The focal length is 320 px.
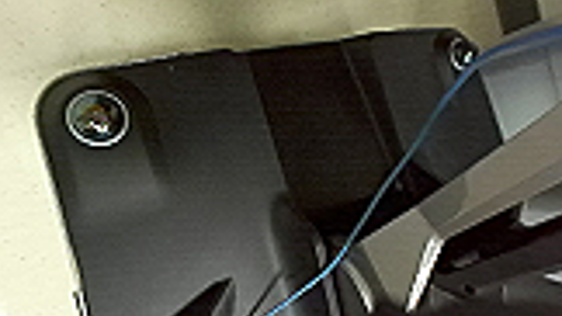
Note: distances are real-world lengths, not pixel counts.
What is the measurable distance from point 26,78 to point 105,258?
413mm

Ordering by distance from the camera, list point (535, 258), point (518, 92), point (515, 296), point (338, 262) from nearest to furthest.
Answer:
1. point (535, 258)
2. point (515, 296)
3. point (338, 262)
4. point (518, 92)

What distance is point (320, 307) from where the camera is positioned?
33.5 cm

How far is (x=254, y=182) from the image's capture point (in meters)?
0.357

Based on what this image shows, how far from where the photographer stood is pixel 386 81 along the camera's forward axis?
18.12 inches

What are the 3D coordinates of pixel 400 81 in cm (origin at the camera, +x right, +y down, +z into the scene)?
(17.9, -11.4, 47.1)

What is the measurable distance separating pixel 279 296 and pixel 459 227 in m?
0.205

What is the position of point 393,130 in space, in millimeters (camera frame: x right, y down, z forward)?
(163, -40, 454)

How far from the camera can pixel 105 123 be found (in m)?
0.309

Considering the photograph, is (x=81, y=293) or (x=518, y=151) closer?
(x=518, y=151)

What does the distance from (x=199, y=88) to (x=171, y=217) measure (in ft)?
0.474

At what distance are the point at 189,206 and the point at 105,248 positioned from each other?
87 millimetres

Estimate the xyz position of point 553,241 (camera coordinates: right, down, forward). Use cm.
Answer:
(16.6, 5.1, 19.1)

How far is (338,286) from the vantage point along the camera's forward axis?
321 millimetres

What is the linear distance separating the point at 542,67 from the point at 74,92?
72.1 cm

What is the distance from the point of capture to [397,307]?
0.771 ft

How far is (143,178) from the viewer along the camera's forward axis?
0.325 metres

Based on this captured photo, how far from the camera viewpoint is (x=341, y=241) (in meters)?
0.323

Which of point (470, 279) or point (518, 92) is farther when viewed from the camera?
point (518, 92)

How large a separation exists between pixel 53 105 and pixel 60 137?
0.031 meters

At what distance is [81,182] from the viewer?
30.4 cm

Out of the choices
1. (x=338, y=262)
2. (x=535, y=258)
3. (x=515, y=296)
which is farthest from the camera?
(x=338, y=262)

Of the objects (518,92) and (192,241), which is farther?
(518,92)
